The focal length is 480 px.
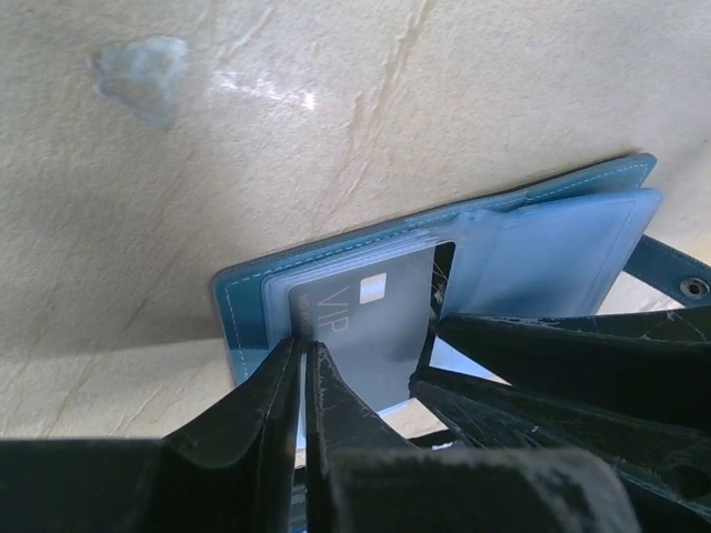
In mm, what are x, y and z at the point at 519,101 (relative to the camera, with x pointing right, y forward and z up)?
(44, 132, 45)

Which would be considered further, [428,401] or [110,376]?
[428,401]

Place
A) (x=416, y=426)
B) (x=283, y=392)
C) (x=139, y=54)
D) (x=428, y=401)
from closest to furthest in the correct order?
(x=139, y=54)
(x=283, y=392)
(x=428, y=401)
(x=416, y=426)

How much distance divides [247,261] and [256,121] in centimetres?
4.0

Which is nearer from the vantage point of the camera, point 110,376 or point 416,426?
point 110,376

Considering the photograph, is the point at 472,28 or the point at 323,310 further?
the point at 323,310

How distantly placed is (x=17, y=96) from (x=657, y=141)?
0.641 ft

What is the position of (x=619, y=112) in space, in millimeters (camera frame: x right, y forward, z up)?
(84, 156, 49)

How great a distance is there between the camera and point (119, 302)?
115 mm

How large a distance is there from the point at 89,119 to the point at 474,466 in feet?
0.281

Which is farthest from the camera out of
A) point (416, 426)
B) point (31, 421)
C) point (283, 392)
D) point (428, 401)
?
point (416, 426)

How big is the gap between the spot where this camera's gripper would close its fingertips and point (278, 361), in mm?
29

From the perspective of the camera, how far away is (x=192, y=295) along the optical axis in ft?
0.409

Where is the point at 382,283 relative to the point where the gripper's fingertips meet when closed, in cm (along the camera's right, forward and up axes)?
(2.5, 0.0, 2.0)

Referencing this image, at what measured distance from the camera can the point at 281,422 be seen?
9.3 cm

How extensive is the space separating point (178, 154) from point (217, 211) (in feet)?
0.058

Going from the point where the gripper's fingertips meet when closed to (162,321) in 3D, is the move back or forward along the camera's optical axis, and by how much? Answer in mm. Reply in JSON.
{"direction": "back", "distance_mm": 21}

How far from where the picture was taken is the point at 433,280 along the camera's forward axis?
0.156m

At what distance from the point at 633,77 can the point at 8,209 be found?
6.58 inches

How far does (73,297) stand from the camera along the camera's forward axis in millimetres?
107

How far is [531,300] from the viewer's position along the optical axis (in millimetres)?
184

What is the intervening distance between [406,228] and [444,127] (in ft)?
0.101

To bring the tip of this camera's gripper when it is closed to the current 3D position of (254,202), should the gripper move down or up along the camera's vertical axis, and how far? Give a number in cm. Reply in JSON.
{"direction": "up", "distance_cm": 4.1}

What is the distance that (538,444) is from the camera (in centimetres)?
14.2

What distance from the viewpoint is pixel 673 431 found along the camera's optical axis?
124mm

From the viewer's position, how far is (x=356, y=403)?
92mm

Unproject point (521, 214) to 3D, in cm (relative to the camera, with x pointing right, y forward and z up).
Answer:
(5.2, 15.3, 1.6)
